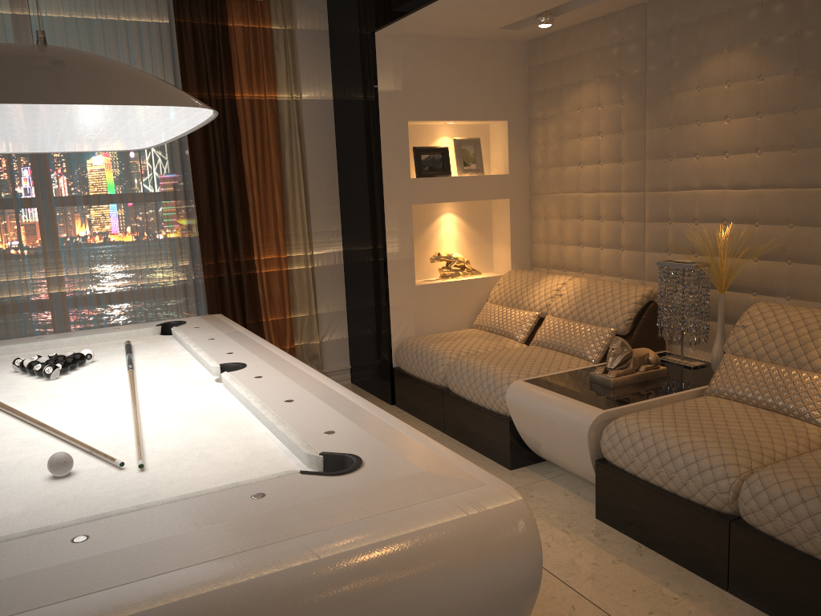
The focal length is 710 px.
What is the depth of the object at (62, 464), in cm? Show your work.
Opposite edges: (47, 464), (73, 464)
Physical size ≈ 6.2 cm
Size in pixels = 73 - 47 = 26 px
Depth = focal length * physical size / size in pixels = 710 * 6.2 / 26 = 169.3 cm
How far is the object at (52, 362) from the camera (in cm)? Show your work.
Opposite edges: (12, 364), (93, 354)
Physical size ≈ 31.8 cm
Size in pixels = sqrt((93 - 12)^2 + (364 - 354)^2) = 82 px
Depth = focal length * physical size / size in pixels = 710 * 31.8 / 82 = 275.3 cm
